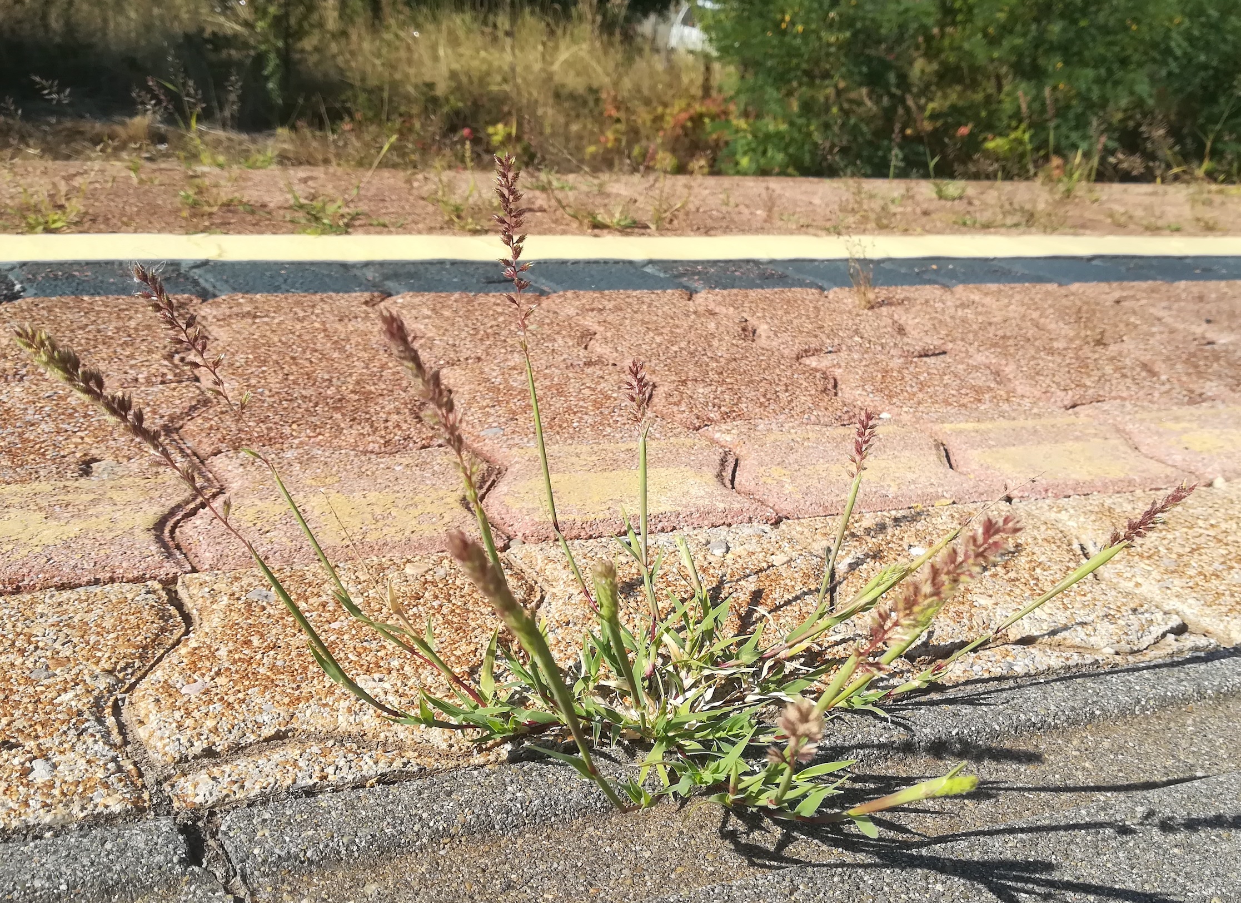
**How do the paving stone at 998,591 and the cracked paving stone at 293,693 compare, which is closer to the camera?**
The cracked paving stone sits closer.

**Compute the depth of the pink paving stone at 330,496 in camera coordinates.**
It's roughly 85.3 centimetres from the lens.

